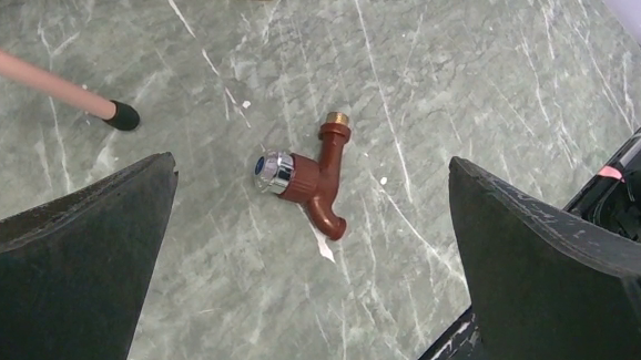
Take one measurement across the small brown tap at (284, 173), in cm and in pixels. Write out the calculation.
Physical span ≈ 7.0 cm
Edge pixels: (254, 172), (338, 176)
Apparent span = sqrt((338 - 254)^2 + (176 - 172)^2) = 84 px
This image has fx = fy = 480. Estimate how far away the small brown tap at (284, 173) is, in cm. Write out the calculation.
Distance from the camera = focal length * physical span / apparent span = 480 * 7.0 / 84 = 40.0 cm
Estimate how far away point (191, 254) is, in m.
0.352
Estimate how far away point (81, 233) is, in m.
0.095
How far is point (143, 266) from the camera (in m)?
0.127
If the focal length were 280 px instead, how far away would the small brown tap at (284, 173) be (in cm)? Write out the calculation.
Distance from the camera = focal length * physical span / apparent span = 280 * 7.0 / 84 = 23.3 cm
